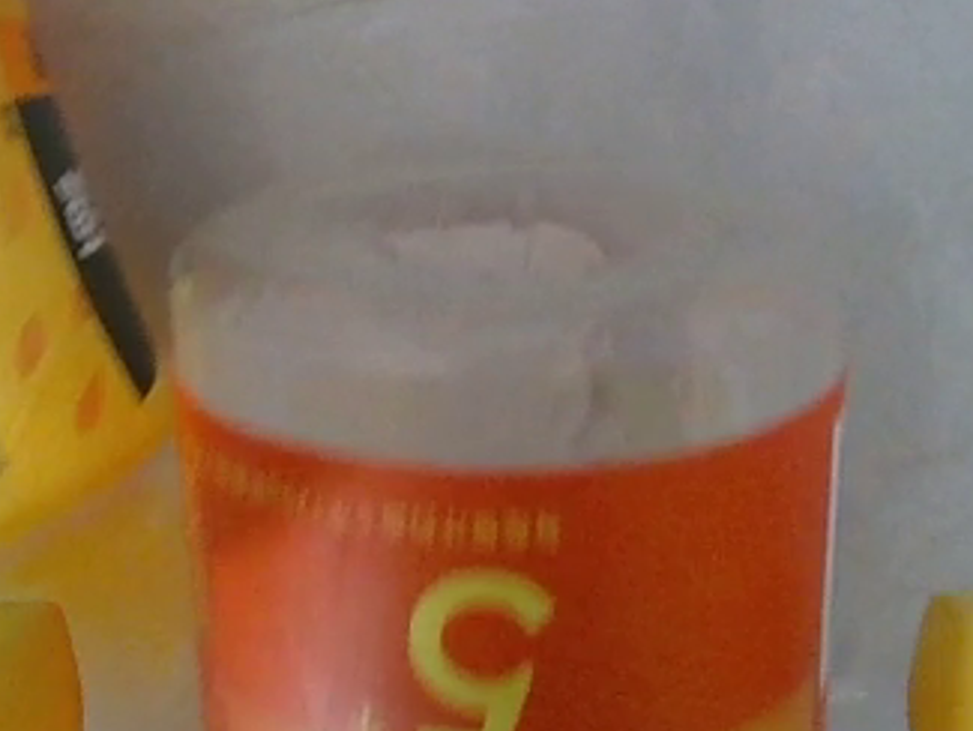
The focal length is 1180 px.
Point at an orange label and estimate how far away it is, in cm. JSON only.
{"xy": [516, 705], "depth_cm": 8.0}
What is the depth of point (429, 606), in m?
0.079
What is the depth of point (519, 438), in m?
0.078
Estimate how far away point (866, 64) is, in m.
0.131
